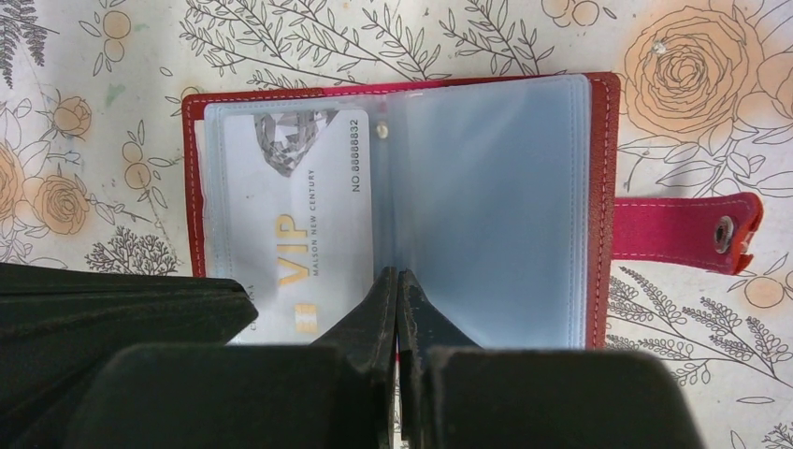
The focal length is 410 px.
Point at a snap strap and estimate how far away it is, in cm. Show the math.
Location: (687, 234)
Edges: (687, 198), (687, 265)
Size in the image = 265 − 198 = 67 px
Real size ≈ 2.2 cm
Distance = focal length × real size / size in the image = 410 × 2.2 / 67 = 13.5 cm
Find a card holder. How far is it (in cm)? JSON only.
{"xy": [486, 206], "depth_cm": 13.5}
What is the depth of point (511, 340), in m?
0.140
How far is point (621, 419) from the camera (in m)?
0.030
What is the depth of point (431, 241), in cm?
14.2
